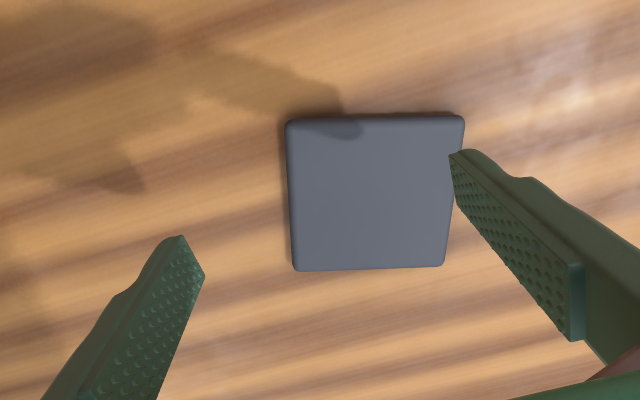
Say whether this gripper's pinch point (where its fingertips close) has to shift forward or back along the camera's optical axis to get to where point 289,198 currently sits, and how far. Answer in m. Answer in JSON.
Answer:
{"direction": "forward", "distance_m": 0.056}

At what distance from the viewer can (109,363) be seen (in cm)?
9.2

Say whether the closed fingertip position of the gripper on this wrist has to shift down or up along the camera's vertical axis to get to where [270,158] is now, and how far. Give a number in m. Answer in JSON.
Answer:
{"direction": "up", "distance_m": 0.030}

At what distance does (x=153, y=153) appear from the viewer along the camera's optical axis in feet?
0.644

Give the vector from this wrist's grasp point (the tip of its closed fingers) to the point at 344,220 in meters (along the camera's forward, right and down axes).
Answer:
(0.061, 0.014, 0.004)

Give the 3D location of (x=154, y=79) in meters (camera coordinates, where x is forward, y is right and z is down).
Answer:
(0.180, -0.080, -0.058)

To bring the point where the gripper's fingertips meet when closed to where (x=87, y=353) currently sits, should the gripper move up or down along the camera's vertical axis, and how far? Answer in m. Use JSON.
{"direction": "down", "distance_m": 0.031}

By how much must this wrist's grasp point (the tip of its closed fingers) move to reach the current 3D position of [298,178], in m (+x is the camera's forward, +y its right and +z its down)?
(0.049, -0.011, -0.019)

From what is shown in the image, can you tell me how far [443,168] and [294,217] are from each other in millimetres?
83

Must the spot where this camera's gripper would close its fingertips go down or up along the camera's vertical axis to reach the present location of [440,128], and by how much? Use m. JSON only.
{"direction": "up", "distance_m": 0.043}

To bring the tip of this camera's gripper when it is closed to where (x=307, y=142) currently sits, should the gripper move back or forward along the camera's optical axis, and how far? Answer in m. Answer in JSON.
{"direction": "forward", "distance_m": 0.041}

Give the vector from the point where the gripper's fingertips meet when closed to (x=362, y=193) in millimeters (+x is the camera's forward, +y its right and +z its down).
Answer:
(54, 23, -11)

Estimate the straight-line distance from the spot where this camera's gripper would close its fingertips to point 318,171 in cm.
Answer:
5.3

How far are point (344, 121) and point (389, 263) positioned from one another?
89 millimetres

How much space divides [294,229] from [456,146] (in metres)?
0.096

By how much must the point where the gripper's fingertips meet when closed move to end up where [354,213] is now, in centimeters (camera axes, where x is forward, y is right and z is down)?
(5.9, 1.9, 0.0)

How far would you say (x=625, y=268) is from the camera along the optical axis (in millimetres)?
68

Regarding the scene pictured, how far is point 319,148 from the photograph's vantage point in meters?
0.188

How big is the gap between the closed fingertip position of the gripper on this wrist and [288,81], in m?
0.077

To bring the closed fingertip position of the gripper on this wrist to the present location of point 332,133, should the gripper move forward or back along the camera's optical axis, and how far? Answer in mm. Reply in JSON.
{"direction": "forward", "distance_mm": 39}
